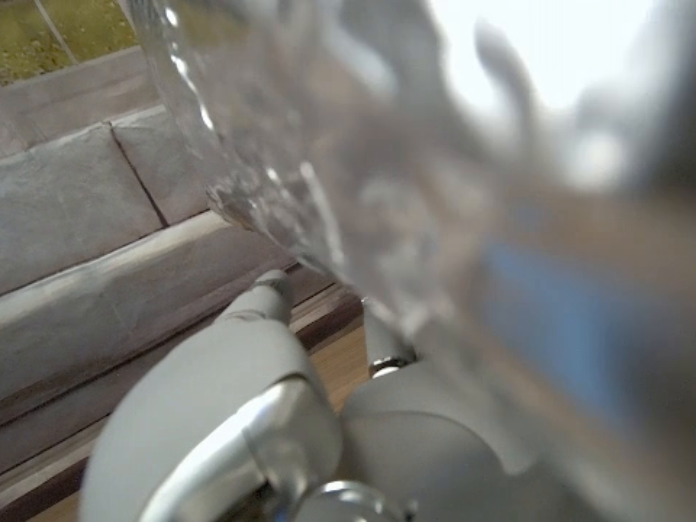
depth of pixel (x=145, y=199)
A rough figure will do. 465 millimetres
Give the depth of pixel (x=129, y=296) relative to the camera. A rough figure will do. 430 millimetres
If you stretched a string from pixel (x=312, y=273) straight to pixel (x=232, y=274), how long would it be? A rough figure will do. 109 millimetres
